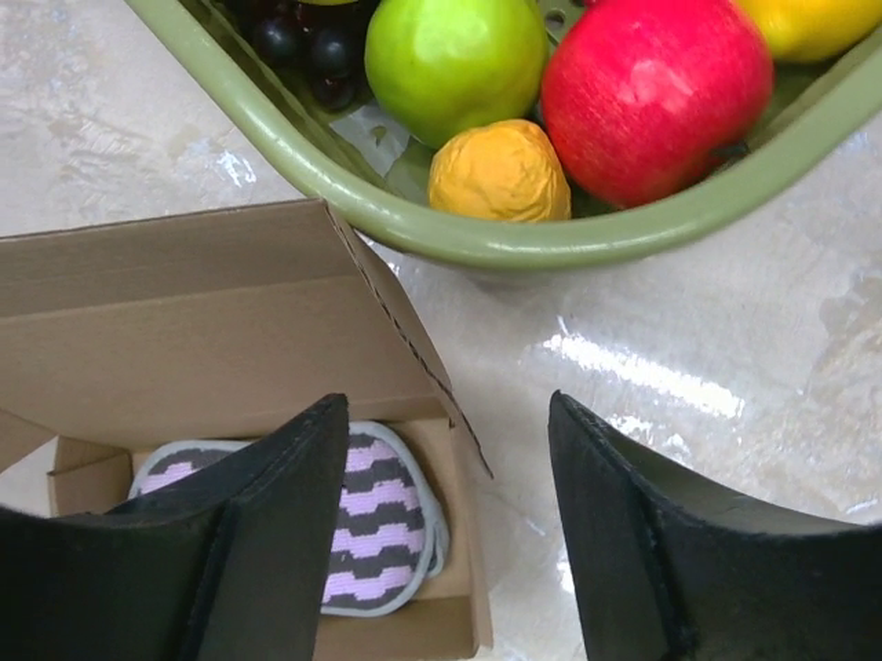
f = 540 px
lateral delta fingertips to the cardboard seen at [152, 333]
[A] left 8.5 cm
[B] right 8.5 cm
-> [A] left 8.5 cm
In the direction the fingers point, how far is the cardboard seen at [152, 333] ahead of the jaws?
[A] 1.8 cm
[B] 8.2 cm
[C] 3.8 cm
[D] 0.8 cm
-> [A] 1.8 cm
